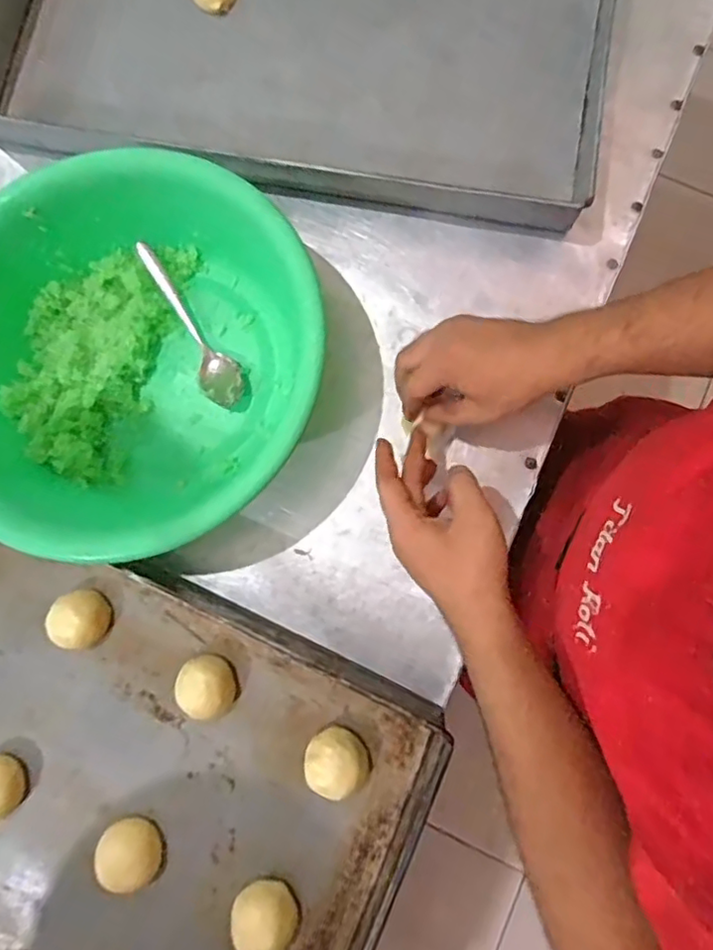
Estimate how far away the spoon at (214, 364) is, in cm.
55.7
